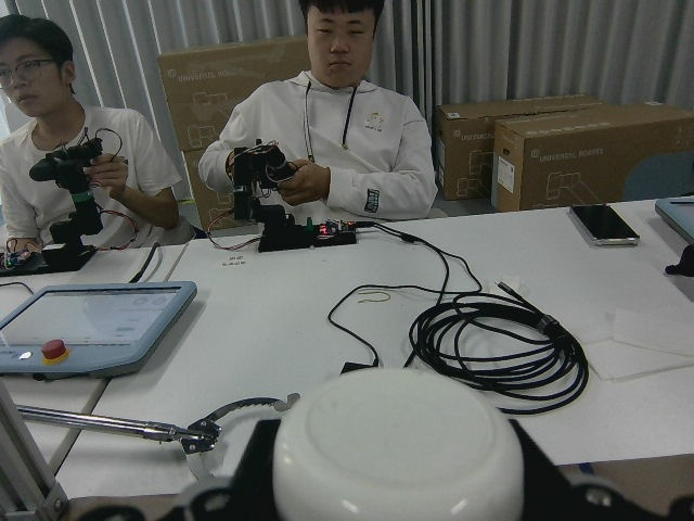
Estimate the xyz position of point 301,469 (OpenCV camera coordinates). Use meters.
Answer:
(-0.011, 0.046, 0.109)

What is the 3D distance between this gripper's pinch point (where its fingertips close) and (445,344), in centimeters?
55.4

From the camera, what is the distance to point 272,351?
72.0cm

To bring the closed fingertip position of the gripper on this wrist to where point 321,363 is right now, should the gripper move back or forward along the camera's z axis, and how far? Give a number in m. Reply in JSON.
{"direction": "forward", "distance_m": 0.530}

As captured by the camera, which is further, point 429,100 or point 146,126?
point 429,100

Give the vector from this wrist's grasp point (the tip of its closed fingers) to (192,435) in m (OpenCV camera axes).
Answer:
(-0.192, 0.142, 0.406)

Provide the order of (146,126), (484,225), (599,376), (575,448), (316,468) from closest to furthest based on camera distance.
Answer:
1. (316,468)
2. (575,448)
3. (599,376)
4. (484,225)
5. (146,126)

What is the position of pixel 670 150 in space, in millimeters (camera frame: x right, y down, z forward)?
(1575, -530, 2476)

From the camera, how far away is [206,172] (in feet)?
4.391

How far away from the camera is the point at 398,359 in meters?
0.683

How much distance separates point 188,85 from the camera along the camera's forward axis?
8.171 ft

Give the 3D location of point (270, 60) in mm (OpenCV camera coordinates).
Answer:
(-413, -984, 2505)

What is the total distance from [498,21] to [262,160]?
7.728 feet

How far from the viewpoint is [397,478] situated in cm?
10.3

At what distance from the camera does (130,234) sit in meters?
1.350

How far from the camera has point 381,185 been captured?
124.3 cm

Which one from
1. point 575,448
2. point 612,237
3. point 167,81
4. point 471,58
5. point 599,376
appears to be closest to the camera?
point 575,448

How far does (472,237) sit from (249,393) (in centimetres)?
53.4

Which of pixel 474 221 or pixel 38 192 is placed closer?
pixel 474 221

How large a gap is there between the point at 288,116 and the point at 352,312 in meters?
0.696

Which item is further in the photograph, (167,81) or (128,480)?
(167,81)

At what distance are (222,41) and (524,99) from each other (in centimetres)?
180.0

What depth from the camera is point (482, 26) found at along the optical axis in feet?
9.314

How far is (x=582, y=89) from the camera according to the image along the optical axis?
3.062 meters

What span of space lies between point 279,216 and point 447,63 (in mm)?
2294

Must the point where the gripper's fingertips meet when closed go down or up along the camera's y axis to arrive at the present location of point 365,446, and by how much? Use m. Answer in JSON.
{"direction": "up", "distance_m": 0.018}

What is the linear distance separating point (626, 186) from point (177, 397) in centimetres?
252.5
